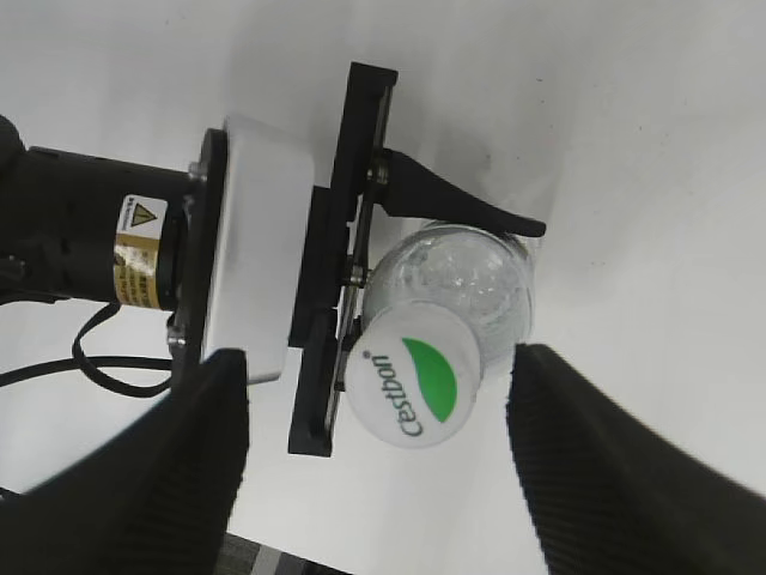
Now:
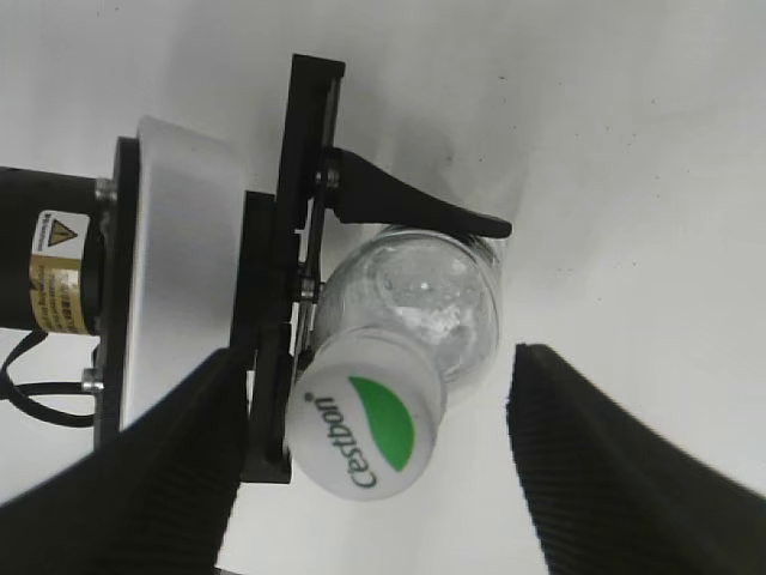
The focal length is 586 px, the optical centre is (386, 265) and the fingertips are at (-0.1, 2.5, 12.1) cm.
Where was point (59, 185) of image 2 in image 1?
[139, 173]
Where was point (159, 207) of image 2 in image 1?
[243, 191]
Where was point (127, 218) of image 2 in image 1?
[214, 199]
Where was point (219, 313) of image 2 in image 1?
[287, 287]
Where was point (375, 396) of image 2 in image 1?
[425, 355]
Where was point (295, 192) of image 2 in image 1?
[348, 187]
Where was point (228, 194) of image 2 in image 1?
[301, 183]
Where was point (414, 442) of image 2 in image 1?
[457, 398]
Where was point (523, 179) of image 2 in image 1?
[557, 179]
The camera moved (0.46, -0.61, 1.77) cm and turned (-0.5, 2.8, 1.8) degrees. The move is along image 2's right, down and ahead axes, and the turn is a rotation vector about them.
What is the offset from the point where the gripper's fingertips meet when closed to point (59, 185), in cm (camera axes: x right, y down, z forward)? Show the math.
Same point in image 1: (139, 173)
Lens distortion: small
With the camera's turn undone = (139, 173) rotated by (0.5, -2.8, -1.8) degrees = (101, 174)
Parallax in x = 101 - 59 = 42 px
Pixels from centre = 101 - 386 = -285 px
Depth = (focal length * move right - pixels from centre * move ahead) / parallax = (586 * 0.46 - (-285) * 1.77) / 42 = (269.56 - (-504.45)) / 42 = 774.01 / 42 = 18.4 cm
Right of the camera = (x - centre x) * depth / focal length = (59 - 386) * 18.4 / 586 = -10.3 cm
Down from the camera = (y - centre y) * depth / focal length = (185 - 265) * 18.4 / 586 = -2.5 cm
From the fingertips = (right, down, depth) - fingertips = (-10.3, -2.5, 18.4) - (-0.1, 2.5, 12.1) = (-10.2, -5.0, 6.3) cm
Between the fingers? no
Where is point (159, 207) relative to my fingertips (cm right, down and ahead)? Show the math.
Same point in image 1: (243, 191)
Lens distortion: small
With the camera's turn undone = (243, 191) rotated by (0.5, -2.8, -1.8) degrees = (210, 190)
Parallax in x = 210 - 159 = 51 px
Pixels from centre = 210 - 386 = -176 px
Depth = (focal length * move right - pixels from centre * move ahead) / parallax = (586 * 0.46 - (-176) * 1.77) / 51 = (269.56 - (-311.52)) / 51 = 581.08 / 51 = 11.4 cm
Right of the camera = (x - centre x) * depth / focal length = (159 - 386) * 11.4 / 586 = -4.4 cm
Down from the camera = (y - centre y) * depth / focal length = (207 - 265) * 11.4 / 586 = -1.1 cm
From the fingertips = (right, down, depth) - fingertips = (-4.4, -1.1, 11.4) - (-0.1, 2.5, 12.1) = (-4.3, -3.6, -0.7) cm
Between the fingers? no
